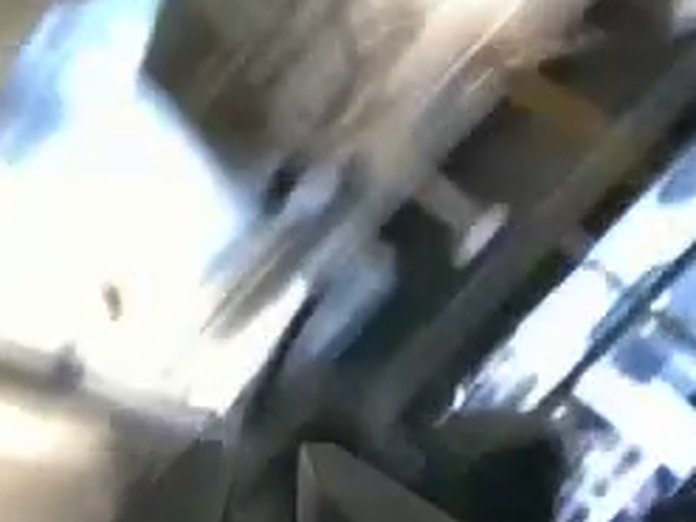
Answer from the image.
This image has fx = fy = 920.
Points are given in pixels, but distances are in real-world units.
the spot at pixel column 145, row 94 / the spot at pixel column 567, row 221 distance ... 283 cm
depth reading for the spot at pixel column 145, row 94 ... 255 cm
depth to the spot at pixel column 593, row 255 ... 475 cm
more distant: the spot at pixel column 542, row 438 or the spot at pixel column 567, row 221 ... The spot at pixel column 567, row 221
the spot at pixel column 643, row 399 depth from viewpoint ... 445 cm
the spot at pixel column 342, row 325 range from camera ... 500 cm
